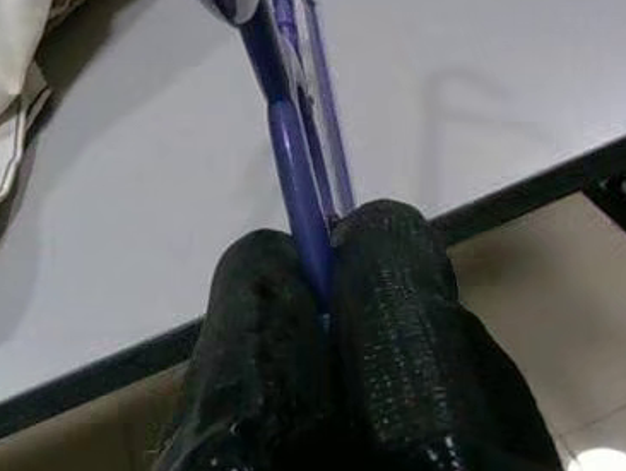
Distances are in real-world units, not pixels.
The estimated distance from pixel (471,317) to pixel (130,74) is 29.3 cm.
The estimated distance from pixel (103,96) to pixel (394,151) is 15.2 cm.
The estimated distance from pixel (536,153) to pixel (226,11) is 18.0 cm.
